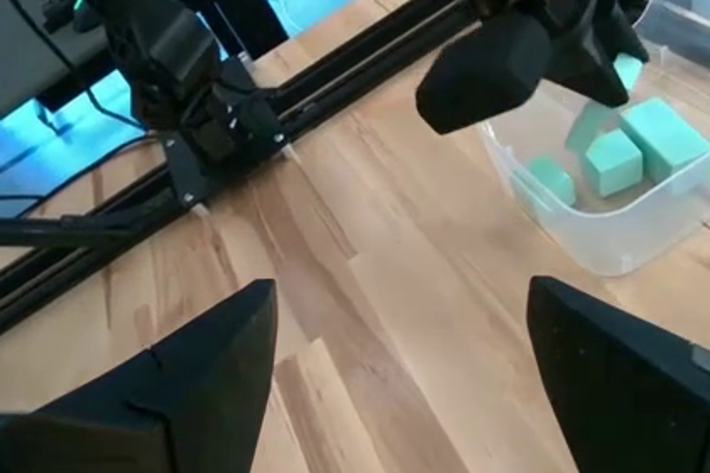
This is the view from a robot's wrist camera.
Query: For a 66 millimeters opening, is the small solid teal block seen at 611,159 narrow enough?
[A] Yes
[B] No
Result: A
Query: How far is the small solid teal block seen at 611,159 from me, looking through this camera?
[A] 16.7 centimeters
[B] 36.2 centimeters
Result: B
